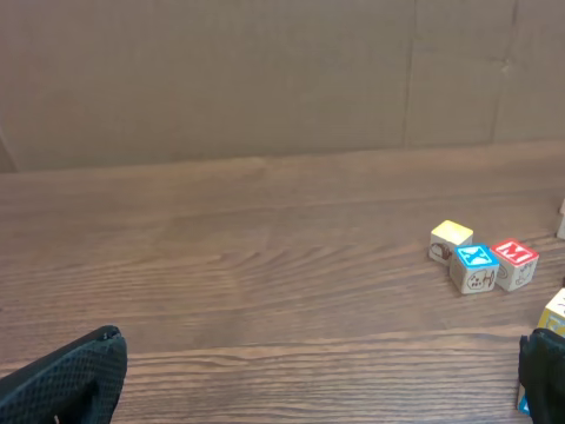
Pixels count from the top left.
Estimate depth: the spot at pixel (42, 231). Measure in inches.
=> I'd say 19.3 in.
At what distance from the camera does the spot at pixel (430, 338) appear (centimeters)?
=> That's 28.8 cm.
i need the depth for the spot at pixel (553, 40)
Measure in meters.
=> I'd say 0.517 m.
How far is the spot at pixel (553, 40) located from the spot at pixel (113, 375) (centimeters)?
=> Best guess: 67.2 cm.
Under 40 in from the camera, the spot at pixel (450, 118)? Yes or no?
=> yes
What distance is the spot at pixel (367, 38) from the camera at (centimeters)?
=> That's 53.4 cm.
